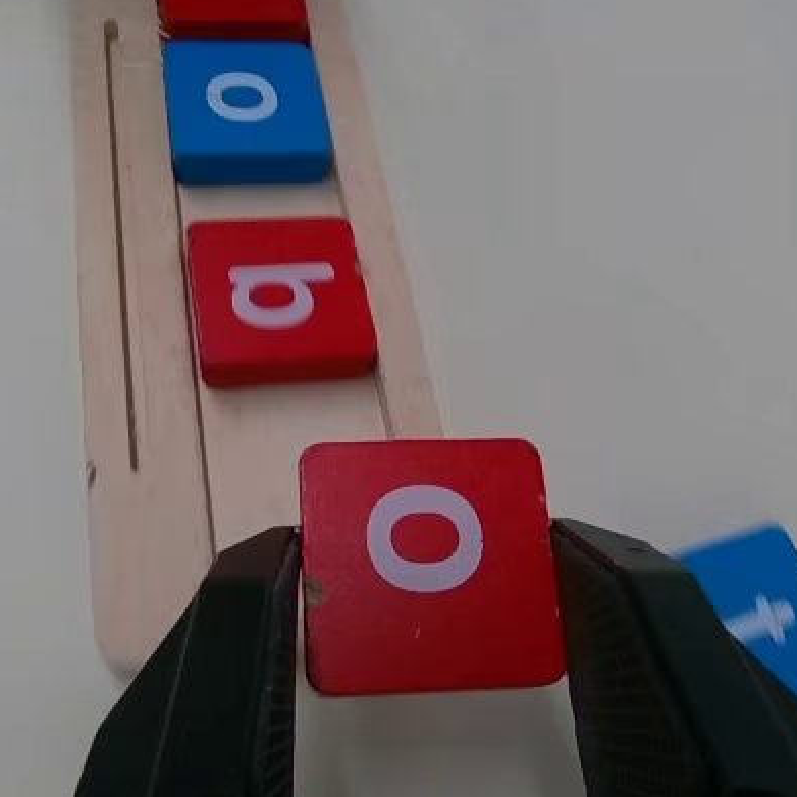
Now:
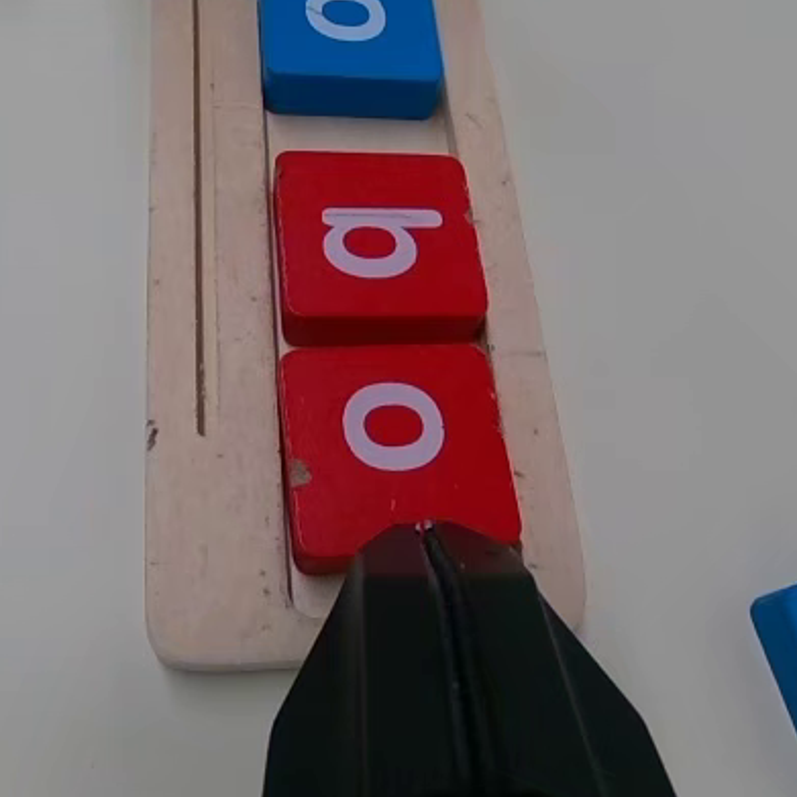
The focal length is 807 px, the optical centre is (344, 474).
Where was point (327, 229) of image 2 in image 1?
[234, 287]
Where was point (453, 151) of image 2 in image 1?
[343, 211]
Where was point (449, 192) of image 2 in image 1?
[340, 249]
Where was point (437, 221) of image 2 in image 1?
[330, 274]
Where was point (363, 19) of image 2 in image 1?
[258, 101]
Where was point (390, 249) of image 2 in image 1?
[290, 302]
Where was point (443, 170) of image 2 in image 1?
[334, 230]
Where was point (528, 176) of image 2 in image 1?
[412, 227]
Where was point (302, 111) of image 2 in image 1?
[209, 182]
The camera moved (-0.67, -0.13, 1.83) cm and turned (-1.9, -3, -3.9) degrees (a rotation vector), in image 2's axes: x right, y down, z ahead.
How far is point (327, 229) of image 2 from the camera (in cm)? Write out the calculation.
Same point in image 1: (234, 287)
Lens distortion: small
With the camera's turn undone = (234, 287) rotated by (1.9, 3, 3.9) degrees = (290, 254)
Disparity in x = 290 - 327 = -37 px
Pixels from centre = 290 - 344 = -54 px
Depth = (focal length * move right - pixels from centre * move ahead) / disparity = (807 * (-0.67) - (-54) * 1.83) / (-37) = (-540.69 - (-98.82)) / (-37) = -441.87 / (-37) = 11.9 cm
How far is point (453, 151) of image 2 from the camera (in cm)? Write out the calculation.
Same point in image 1: (343, 211)
Lens distortion: small
With the camera's turn undone = (343, 211) rotated by (1.9, 3, 3.9) degrees = (405, 183)
Disparity in x = 405 - 453 = -48 px
Pixels from centre = 405 - 344 = 61 px
Depth = (focal length * move right - pixels from centre * move ahead) / disparity = (807 * (-0.67) - 61 * 1.83) / (-48) = (-540.69 - 111.63) / (-48) = -652.32 / (-48) = 13.6 cm
